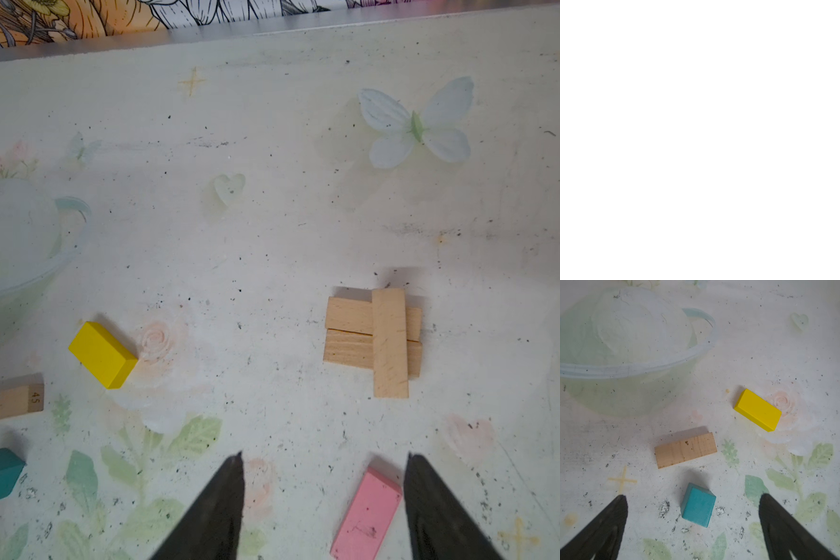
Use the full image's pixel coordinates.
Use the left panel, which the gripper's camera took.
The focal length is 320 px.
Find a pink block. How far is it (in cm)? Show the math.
Position in the image: (366, 517)
Opposite edges: (348, 511), (387, 529)
Span in pixels = √((387 - 348)² + (529 - 511)²) = 43 px
Actual span ≈ 3.0 cm
Depth = focal length × actual span / span in pixels = 320 × 3.0 / 43 = 22.3 cm
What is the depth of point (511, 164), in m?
0.273
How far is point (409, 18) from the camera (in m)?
0.324
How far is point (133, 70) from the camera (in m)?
0.379
